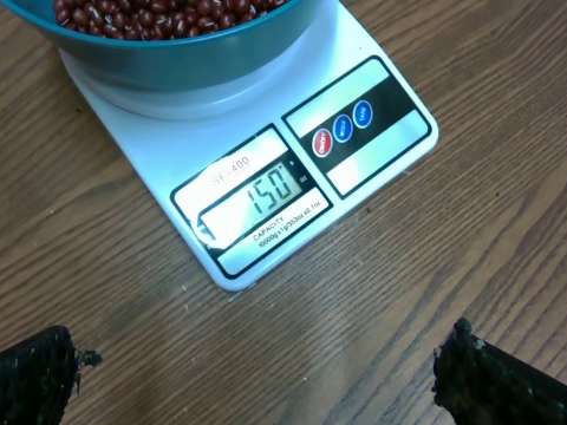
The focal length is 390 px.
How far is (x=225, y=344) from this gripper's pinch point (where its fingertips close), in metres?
0.116

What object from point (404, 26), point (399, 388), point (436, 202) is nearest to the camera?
point (399, 388)

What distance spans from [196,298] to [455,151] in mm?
173

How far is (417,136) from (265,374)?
154mm

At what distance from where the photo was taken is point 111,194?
21.5cm

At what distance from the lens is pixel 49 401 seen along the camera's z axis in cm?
8.3

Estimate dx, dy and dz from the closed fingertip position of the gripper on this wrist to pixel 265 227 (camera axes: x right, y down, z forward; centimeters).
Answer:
(-0.4, -2.6, 10.5)

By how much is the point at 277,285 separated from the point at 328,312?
0.032m

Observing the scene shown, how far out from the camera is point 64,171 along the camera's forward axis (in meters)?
0.216

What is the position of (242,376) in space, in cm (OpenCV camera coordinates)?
(-2.1, 8.6, 19.9)

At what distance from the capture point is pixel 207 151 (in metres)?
0.202

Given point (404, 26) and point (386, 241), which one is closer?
point (386, 241)

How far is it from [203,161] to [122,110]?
0.053 m

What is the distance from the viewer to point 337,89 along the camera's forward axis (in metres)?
0.215

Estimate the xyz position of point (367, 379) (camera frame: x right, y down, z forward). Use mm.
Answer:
(44, 88, 203)

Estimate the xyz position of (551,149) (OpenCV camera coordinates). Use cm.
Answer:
(16.2, -3.8, 23.9)

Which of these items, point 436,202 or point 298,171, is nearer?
point 298,171

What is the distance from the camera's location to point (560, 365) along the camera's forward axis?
0.212 m

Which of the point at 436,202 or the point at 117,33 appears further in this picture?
the point at 436,202

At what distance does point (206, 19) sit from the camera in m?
0.177

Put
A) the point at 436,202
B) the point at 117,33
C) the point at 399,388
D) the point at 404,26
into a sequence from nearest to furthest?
the point at 117,33 < the point at 399,388 < the point at 436,202 < the point at 404,26

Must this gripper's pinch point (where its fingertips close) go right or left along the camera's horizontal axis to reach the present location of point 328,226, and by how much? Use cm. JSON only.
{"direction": "right", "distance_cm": 3.0}

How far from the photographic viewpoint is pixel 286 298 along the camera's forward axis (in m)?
0.209

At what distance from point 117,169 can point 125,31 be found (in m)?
0.077

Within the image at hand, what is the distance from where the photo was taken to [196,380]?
0.197 metres

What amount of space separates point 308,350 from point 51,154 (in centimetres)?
18.5

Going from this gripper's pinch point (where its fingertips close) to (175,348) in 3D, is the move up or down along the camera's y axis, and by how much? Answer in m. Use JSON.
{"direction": "down", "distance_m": 0.038}
